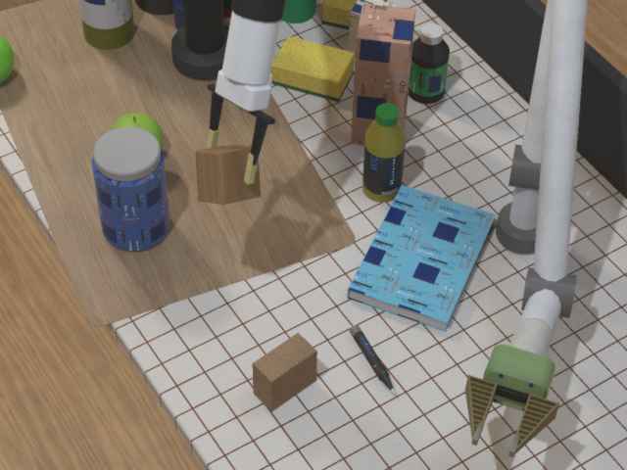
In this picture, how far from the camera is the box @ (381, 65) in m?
About 1.87 metres
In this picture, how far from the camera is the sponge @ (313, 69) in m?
About 2.03 metres
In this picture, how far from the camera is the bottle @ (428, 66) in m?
About 1.99 metres
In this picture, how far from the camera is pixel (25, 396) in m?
About 2.79 metres
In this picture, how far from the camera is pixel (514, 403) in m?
About 1.59 metres
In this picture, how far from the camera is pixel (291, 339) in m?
About 1.69 metres
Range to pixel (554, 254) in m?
About 1.68 metres
